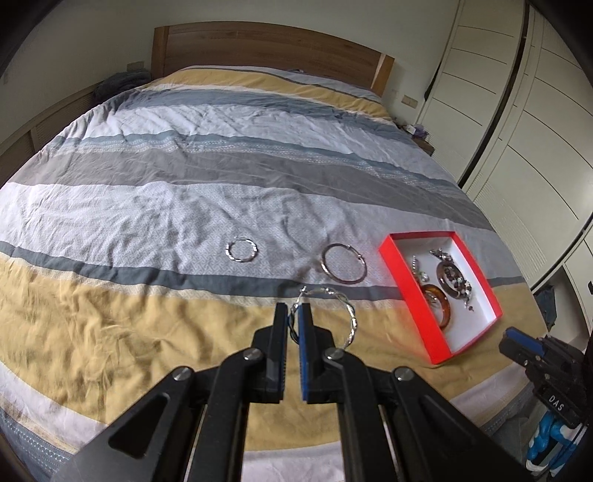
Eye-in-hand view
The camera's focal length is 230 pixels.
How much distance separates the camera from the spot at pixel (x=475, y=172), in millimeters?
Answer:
1158
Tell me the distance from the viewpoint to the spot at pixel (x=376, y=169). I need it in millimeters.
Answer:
572
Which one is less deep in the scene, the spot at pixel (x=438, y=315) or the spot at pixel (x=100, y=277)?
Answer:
spot at pixel (x=100, y=277)
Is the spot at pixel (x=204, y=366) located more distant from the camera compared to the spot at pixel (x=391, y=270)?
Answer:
nope
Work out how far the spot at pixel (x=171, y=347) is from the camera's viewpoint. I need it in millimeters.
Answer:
190
